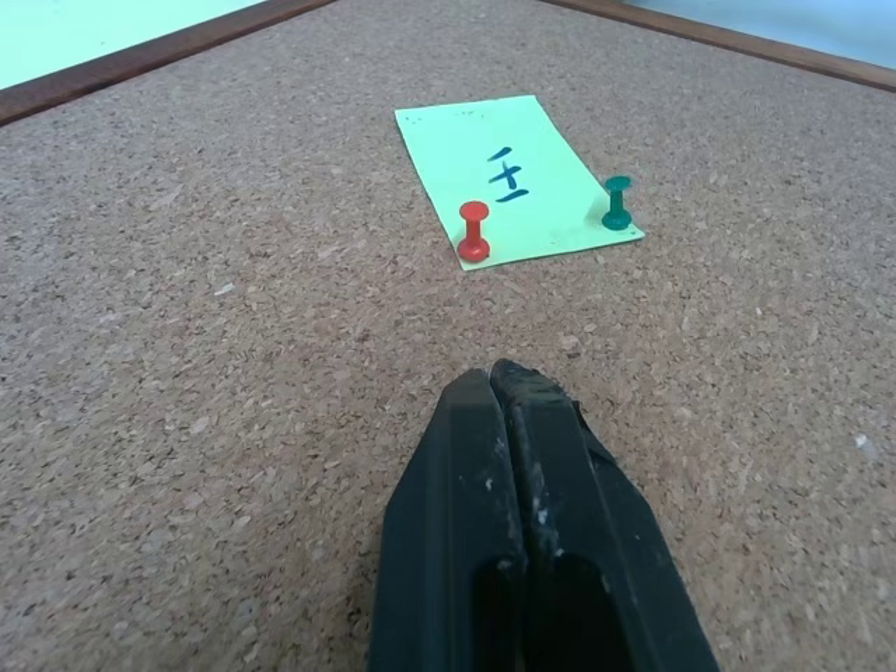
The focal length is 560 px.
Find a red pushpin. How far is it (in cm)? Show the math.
Position in the image: (473, 251)
Opposite edges: (473, 200), (473, 262)
Size in pixels = 262 - 200 = 62 px
Physical size ≈ 1.5 cm
Distance = focal length × physical size / size in pixels = 560 × 1.5 / 62 = 13.5 cm
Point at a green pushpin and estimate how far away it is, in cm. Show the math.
Position in the image: (618, 217)
Opposite edges: (616, 177), (616, 230)
Size in pixels = 230 - 177 = 53 px
Physical size ≈ 1.4 cm
Distance = focal length × physical size / size in pixels = 560 × 1.4 / 53 = 14.8 cm
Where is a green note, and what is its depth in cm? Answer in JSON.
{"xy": [496, 153], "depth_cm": 17.3}
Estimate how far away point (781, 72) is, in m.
0.222
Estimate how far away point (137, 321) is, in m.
0.120
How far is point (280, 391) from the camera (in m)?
0.110
